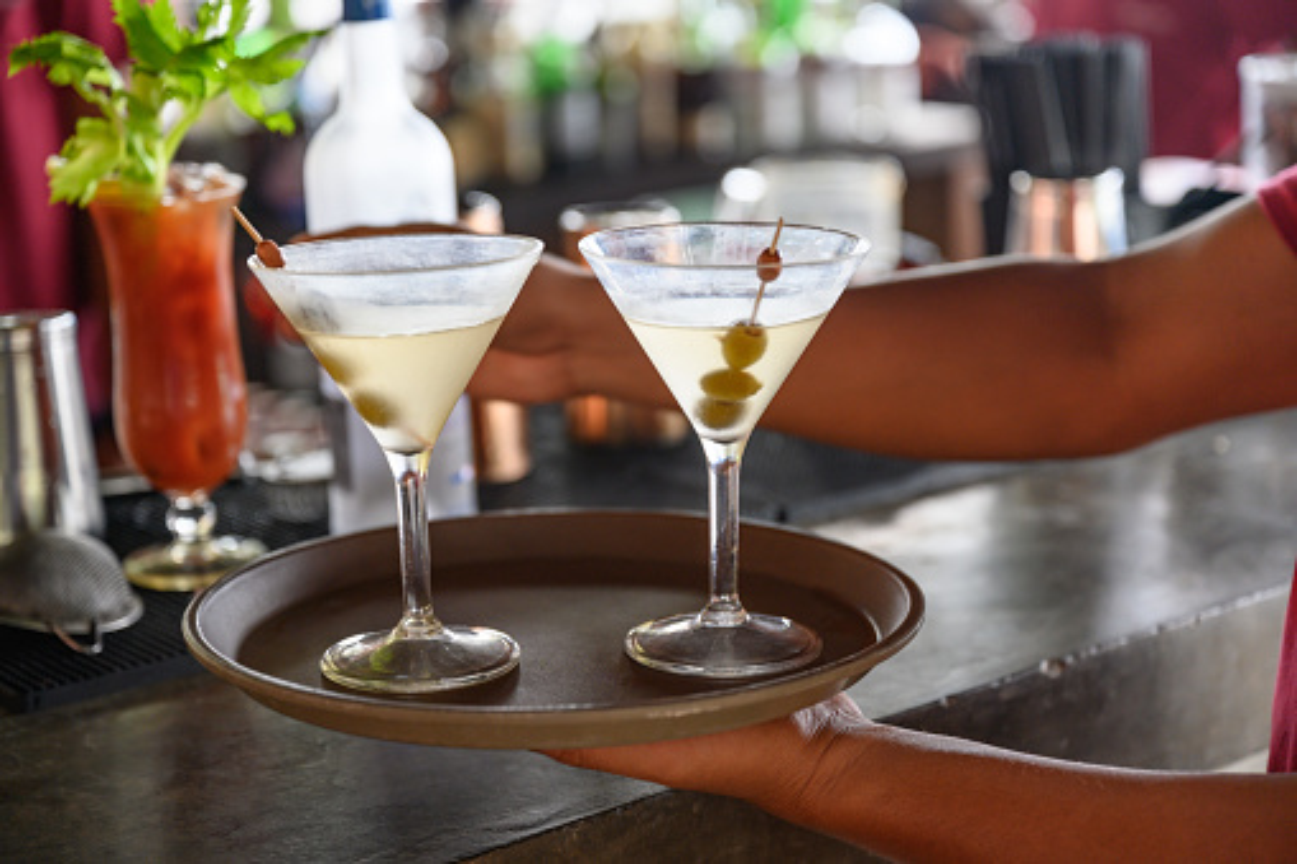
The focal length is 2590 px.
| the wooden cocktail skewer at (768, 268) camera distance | 0.936 m. |
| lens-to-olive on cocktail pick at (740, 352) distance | 0.963 m. |
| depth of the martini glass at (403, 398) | 0.976 m. |
